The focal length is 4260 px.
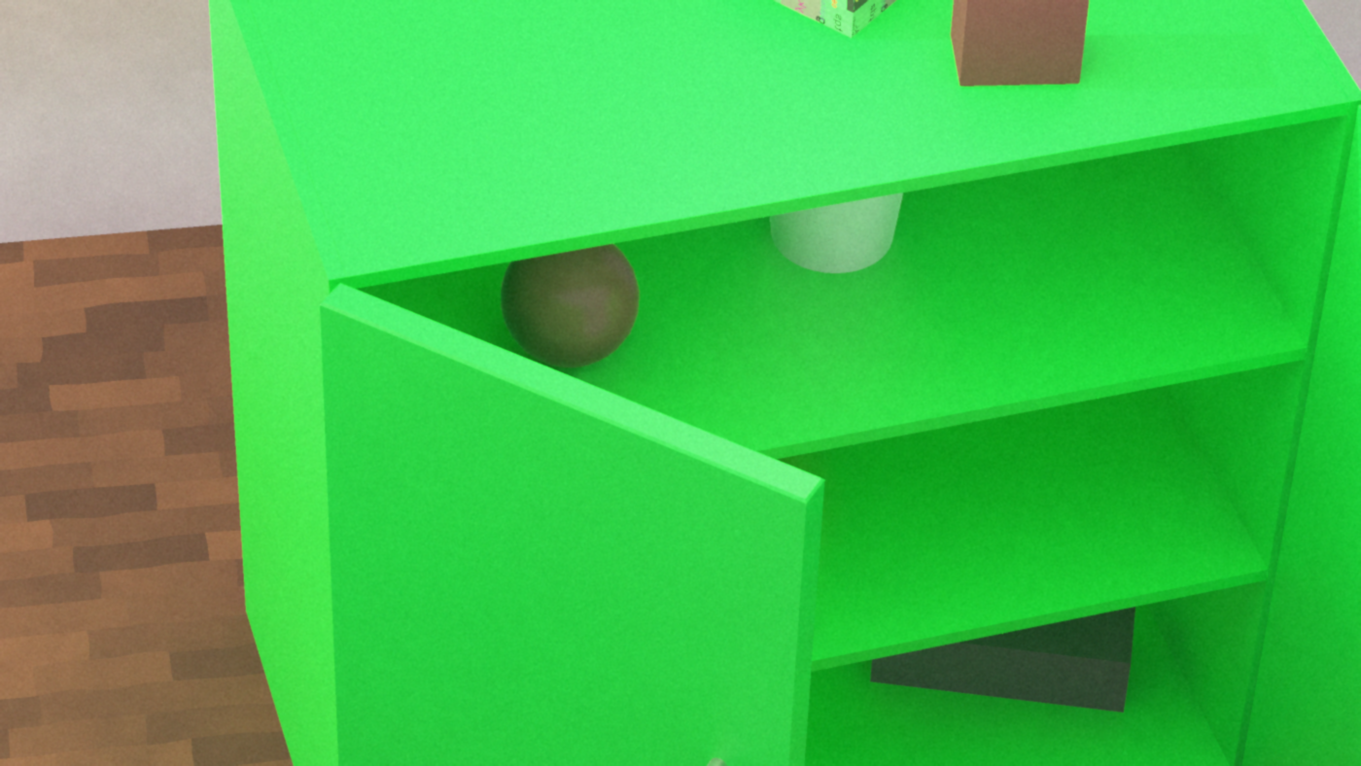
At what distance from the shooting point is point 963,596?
184.5 centimetres

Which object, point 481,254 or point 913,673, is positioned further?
point 913,673

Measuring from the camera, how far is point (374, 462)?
162.0cm

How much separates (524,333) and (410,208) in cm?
12.1

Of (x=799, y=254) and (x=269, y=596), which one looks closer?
(x=799, y=254)

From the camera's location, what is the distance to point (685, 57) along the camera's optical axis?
1689 mm

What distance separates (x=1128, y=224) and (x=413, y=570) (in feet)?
1.220

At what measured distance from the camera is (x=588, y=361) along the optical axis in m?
1.731

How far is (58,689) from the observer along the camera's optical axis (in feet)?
6.490

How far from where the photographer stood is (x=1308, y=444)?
5.891 ft

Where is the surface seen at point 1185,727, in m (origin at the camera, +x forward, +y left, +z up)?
(1.971, -0.234, -0.160)

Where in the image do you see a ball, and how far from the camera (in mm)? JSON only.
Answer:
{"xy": [571, 304], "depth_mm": 1711}

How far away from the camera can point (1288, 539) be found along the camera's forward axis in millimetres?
1839

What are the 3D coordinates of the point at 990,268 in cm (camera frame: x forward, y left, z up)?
(180.2, -13.1, 4.8)

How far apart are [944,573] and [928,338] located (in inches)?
5.25

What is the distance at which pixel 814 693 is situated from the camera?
198.1cm

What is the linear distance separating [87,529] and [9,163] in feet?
1.037

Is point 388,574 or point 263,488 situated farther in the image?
point 263,488
